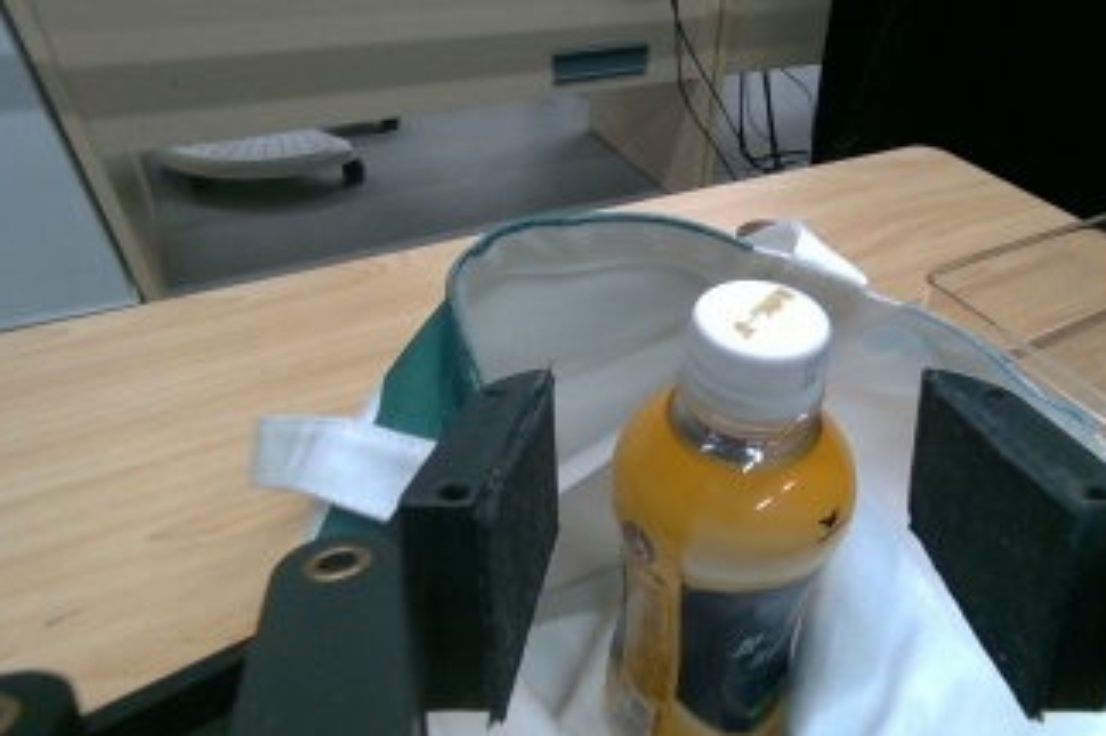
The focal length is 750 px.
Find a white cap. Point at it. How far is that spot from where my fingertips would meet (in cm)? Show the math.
Where the fingertips would meet: at (722, 433), depth ≈ 11.4 cm
White cap: at (758, 347), depth ≈ 14.7 cm
Forward = object depth - fingertip depth = 14.7 - 11.4 = 3.3 cm
Right of the fingertips ≈ 1.0 cm
Down from the fingertips ≈ -1.5 cm
Distance = √(forward² + right² + down²) = √(3.3² + 1.0² + (-1.5)²) = 3.8 cm
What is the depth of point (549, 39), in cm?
142.2
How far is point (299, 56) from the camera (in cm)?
123.5
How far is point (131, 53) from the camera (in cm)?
111.7
